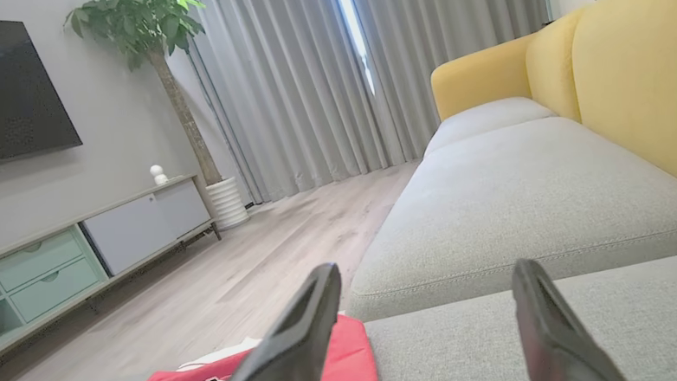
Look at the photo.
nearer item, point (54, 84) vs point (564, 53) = Point (564, 53).
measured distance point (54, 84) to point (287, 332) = 3.30 m.
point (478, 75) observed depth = 2.61 m.
